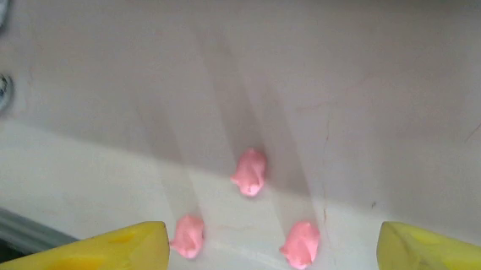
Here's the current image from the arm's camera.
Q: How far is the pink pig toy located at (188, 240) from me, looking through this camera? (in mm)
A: The pink pig toy located at (188, 240) has a depth from the camera of 355 millimetres.
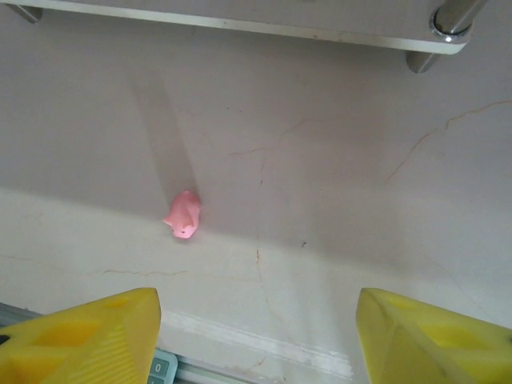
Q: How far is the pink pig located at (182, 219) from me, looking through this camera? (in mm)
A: The pink pig located at (182, 219) has a depth from the camera of 312 millimetres.
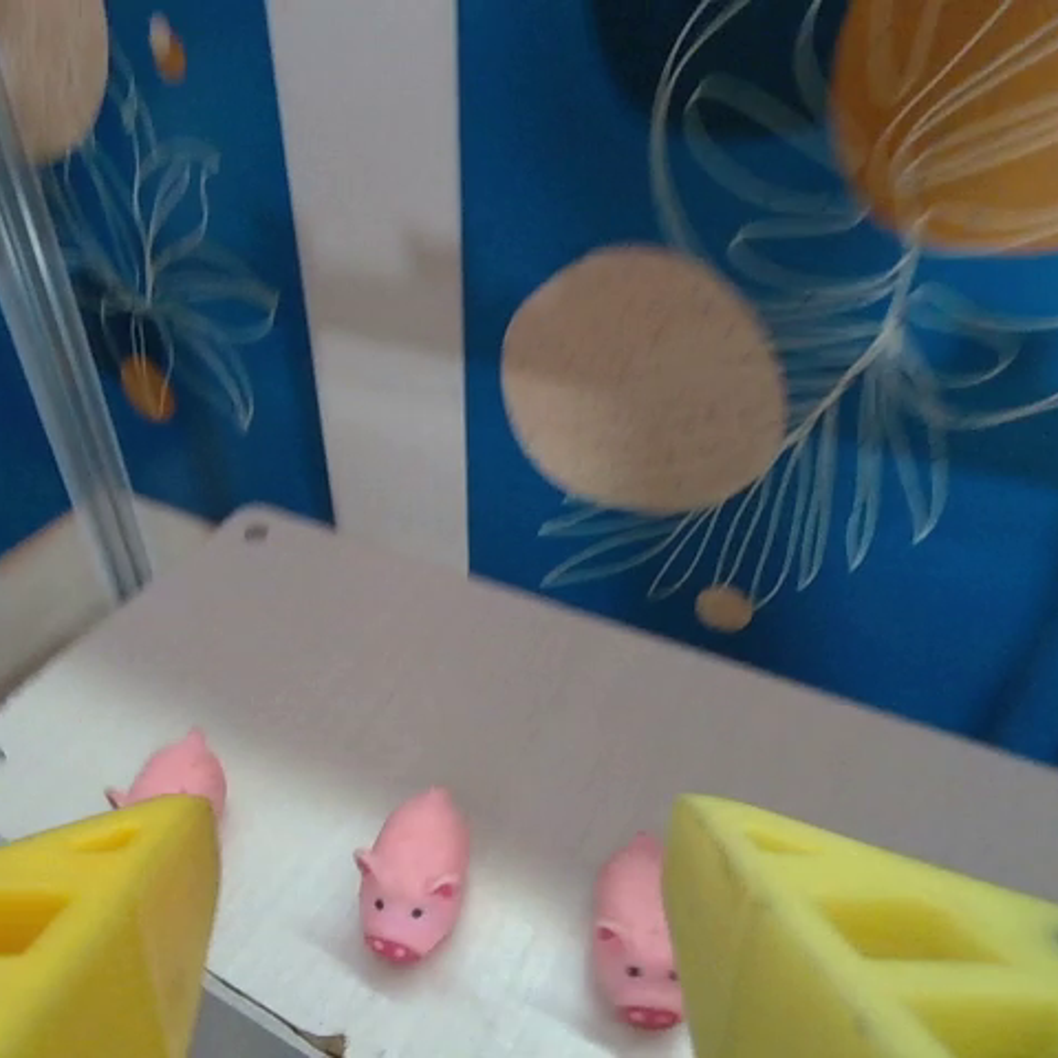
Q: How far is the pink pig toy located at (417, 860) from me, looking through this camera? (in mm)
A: The pink pig toy located at (417, 860) has a depth from the camera of 256 millimetres.
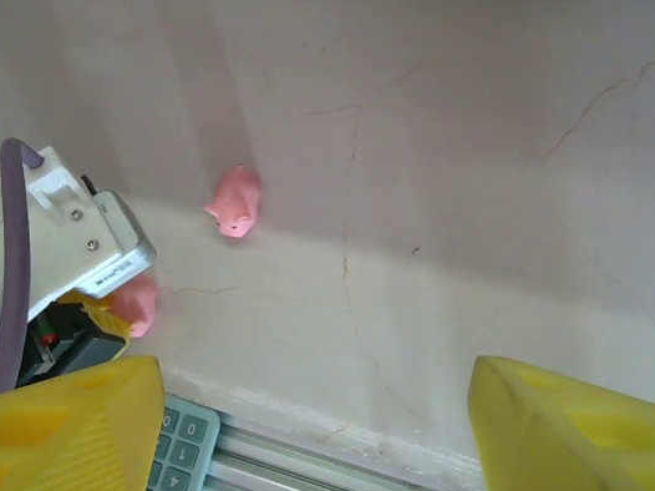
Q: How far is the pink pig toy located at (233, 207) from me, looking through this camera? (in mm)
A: The pink pig toy located at (233, 207) has a depth from the camera of 326 millimetres.
